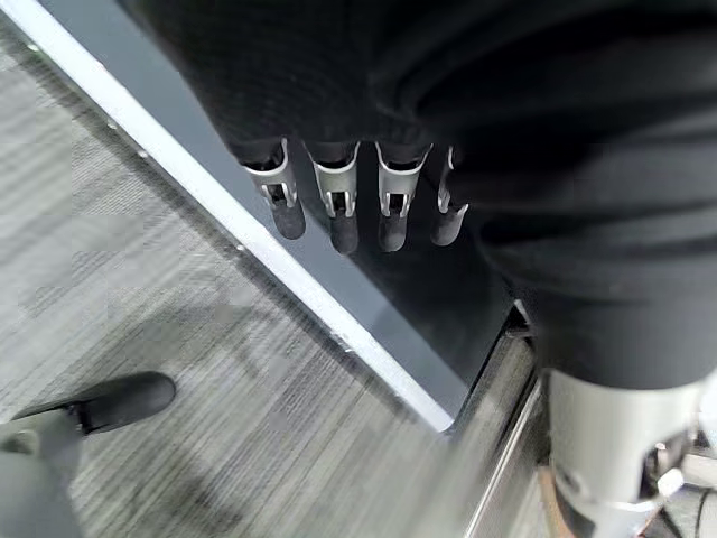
The spot at pixel <550, 275> is at a depth of 2.4 in.
From where the picture was taken, the spot at pixel <583, 344> is about 2.6 in away.
Of the spot at pixel <160, 497> and the spot at pixel <298, 55>, the more distant from the viewpoint is the spot at pixel <160, 497>.
The z-distance from the camera to the spot at pixel <608, 362> is 2.5 in.
The spot at pixel <221, 391> is at a depth of 20.7 in.
The scene depth at the spot at pixel <440, 330> is 20.6 in.
